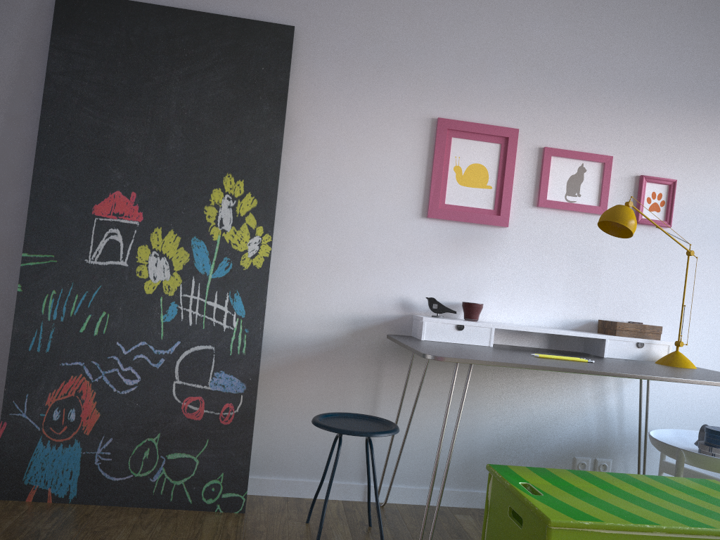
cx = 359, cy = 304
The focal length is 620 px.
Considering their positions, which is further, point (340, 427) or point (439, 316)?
point (439, 316)

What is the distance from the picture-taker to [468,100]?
9.07 ft

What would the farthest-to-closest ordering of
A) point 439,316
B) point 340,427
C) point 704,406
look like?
point 704,406
point 439,316
point 340,427

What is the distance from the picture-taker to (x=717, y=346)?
9.72 feet

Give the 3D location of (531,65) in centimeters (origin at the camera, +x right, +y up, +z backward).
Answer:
(77, 107, -279)

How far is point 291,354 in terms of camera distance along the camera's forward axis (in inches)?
107

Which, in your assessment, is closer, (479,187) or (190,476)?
(190,476)

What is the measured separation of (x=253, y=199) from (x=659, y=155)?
6.16 ft

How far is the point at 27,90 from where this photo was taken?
2.53m

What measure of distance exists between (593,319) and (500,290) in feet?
1.53

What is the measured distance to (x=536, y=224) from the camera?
2826mm

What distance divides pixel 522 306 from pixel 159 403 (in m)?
1.62

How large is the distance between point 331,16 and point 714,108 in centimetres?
182

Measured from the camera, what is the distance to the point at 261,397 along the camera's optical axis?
2701 millimetres

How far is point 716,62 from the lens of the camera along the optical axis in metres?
2.91

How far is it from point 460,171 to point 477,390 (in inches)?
38.7

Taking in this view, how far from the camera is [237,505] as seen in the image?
2.48 meters

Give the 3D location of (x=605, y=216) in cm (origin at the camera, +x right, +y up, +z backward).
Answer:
(96, 34, -244)

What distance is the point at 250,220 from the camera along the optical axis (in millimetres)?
2553

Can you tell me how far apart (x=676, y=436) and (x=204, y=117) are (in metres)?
2.46

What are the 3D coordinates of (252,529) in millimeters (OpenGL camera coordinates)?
(-404, -844, -2329)

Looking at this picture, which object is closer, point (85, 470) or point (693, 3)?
point (85, 470)

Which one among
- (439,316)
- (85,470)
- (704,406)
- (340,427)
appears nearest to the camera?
(340,427)
